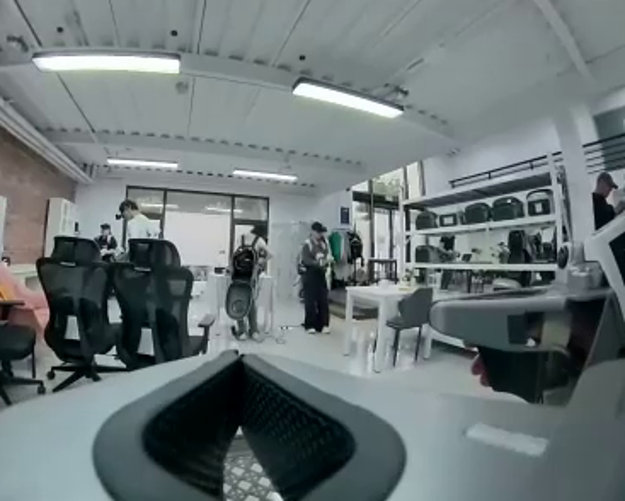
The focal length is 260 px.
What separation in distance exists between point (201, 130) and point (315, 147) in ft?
6.244

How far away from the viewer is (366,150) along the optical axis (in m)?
4.370

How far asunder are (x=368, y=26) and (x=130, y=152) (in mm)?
4149

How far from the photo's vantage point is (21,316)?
107.9 centimetres

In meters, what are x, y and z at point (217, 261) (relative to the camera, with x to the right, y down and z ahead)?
(-1.754, 0.227, 4.559)

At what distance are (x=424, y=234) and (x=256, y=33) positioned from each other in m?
2.978

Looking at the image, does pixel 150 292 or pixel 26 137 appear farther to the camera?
pixel 26 137

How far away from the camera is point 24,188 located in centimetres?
206.9

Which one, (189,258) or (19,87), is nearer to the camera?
(19,87)

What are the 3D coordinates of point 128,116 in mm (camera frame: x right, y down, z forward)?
(-2352, -1808, 2540)

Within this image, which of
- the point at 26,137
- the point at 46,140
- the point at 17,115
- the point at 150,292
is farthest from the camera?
the point at 46,140

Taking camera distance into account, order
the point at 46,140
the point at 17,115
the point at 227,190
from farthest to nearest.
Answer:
1. the point at 227,190
2. the point at 46,140
3. the point at 17,115

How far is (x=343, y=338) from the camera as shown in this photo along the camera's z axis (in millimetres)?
3504

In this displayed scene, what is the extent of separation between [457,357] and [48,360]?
4.112 metres

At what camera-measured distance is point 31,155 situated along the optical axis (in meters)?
2.115

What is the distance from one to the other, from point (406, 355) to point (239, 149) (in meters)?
3.751

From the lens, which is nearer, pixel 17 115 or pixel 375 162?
pixel 17 115

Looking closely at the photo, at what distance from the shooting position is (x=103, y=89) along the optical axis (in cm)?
188.2

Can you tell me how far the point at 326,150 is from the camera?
435.2cm

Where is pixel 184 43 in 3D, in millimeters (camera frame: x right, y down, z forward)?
(-991, -1816, 1623)

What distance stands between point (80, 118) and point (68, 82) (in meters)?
0.867

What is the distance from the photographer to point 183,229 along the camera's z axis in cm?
431.6

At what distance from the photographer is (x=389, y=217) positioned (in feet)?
19.136
